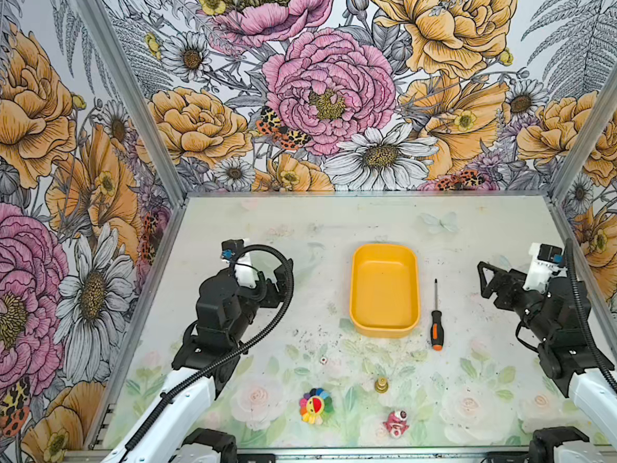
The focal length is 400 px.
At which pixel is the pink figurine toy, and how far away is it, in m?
(396, 425), 0.774 m
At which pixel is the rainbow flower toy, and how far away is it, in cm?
(316, 405), 82.3 cm
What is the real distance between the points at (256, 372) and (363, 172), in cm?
65.0
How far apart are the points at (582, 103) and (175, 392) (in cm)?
112.8
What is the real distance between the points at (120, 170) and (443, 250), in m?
0.859
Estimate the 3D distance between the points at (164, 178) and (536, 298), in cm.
105.5
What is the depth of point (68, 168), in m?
0.790
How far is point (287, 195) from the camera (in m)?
1.277
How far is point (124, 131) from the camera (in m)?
0.988
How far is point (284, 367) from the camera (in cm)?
89.0
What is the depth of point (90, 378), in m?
0.858
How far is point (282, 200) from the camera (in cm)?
124.1
